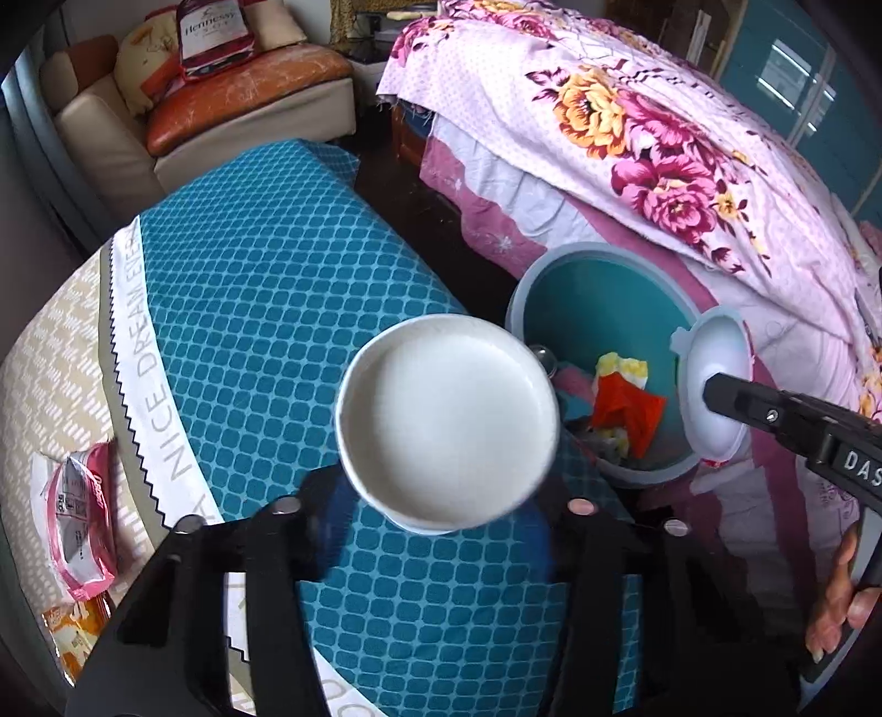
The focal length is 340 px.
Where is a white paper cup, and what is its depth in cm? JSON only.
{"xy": [447, 419], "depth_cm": 8.8}
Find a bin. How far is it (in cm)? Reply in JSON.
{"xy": [552, 265], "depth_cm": 29.5}
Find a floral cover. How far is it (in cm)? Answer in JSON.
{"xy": [634, 122], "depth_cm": 25.2}
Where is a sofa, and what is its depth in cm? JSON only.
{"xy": [221, 111], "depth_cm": 59.1}
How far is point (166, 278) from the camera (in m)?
0.20
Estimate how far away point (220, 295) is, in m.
0.20
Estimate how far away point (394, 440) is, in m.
0.09
